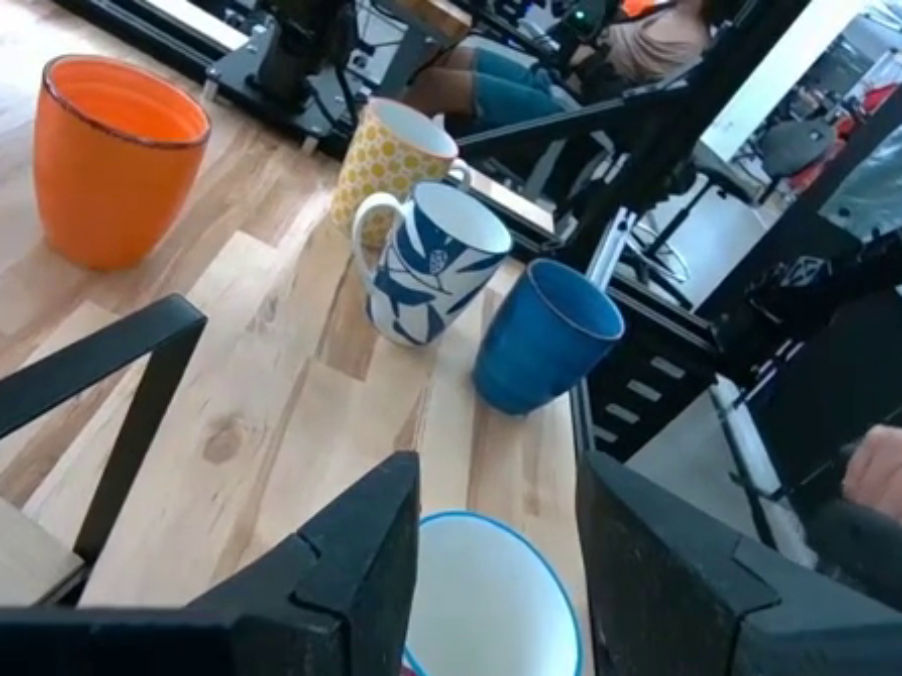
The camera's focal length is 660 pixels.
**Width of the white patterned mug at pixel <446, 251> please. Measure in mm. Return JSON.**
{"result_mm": 103}

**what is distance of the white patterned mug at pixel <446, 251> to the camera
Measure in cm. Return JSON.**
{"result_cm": 45.4}

